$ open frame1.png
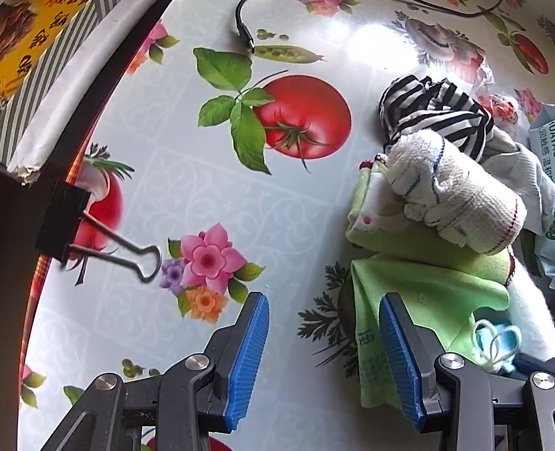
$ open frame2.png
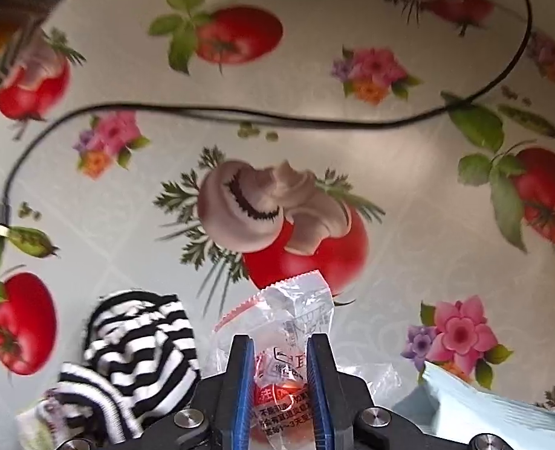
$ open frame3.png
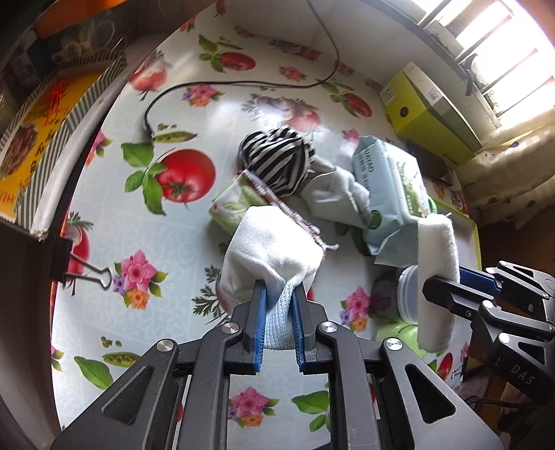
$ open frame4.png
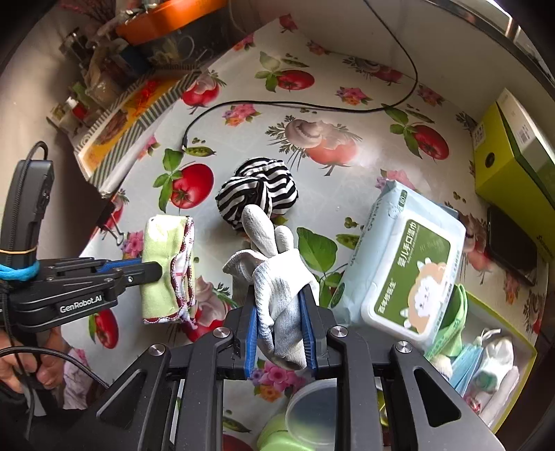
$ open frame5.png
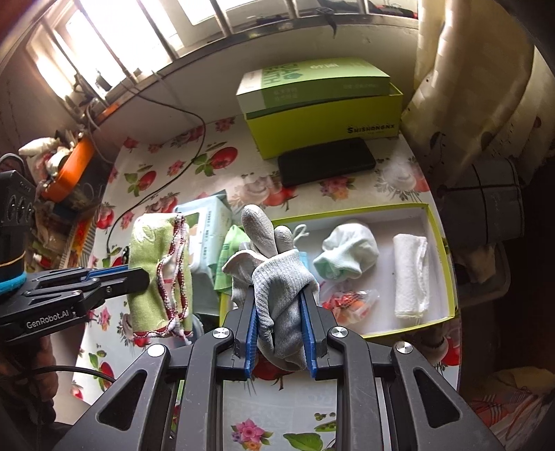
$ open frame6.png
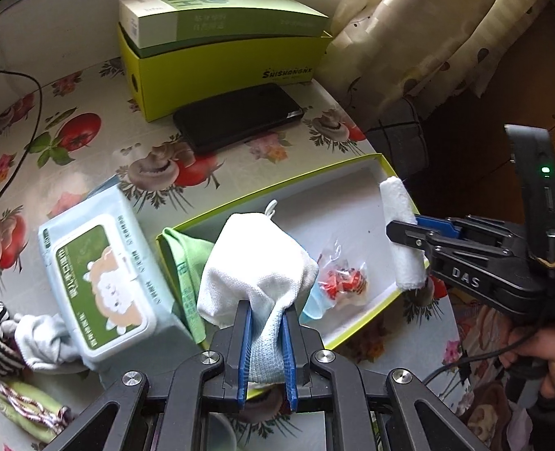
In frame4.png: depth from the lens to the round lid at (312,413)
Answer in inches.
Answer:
4.8 inches
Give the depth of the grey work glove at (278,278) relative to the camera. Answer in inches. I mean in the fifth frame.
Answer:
4.1 inches
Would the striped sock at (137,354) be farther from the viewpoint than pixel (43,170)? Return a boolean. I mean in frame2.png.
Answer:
false
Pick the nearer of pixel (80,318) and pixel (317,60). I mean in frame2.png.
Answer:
pixel (80,318)
